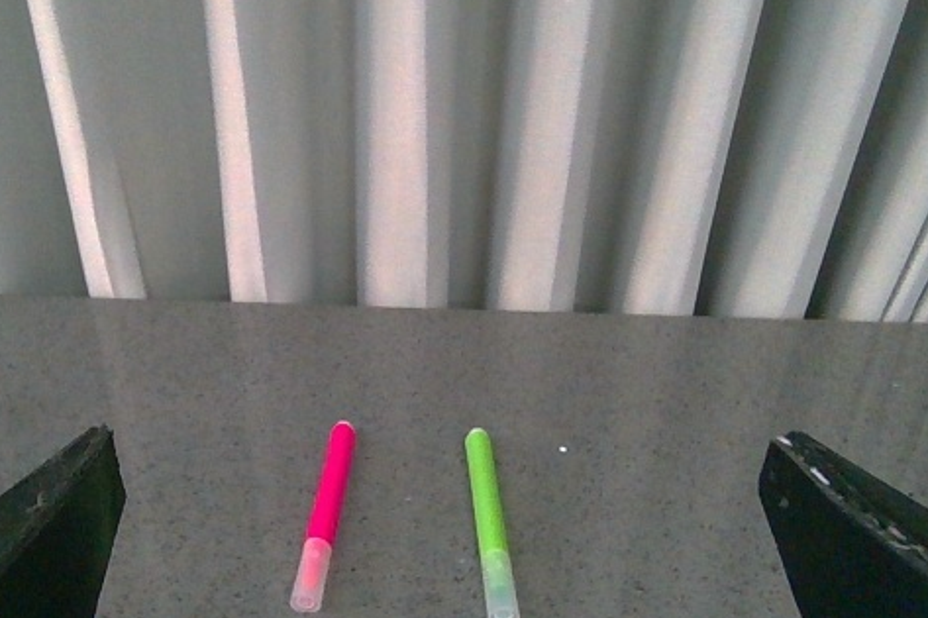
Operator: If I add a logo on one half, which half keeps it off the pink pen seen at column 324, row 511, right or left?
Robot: Right.
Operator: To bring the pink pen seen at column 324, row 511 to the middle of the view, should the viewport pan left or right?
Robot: Left.
